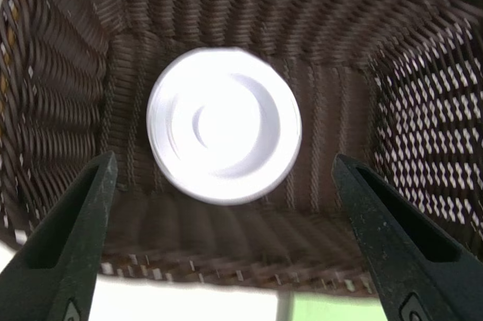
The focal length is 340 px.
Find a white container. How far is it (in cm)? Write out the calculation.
Position in the image: (224, 126)
Edges: (224, 48), (224, 204)
Apparent size = 204 - 48 = 156 px
Real size ~ 11.7 cm
Depth = focal length * real size / apparent size = 340 * 11.7 / 156 = 25.5 cm
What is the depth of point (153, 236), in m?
0.192
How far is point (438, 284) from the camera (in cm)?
7.1
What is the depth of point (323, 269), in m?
0.182
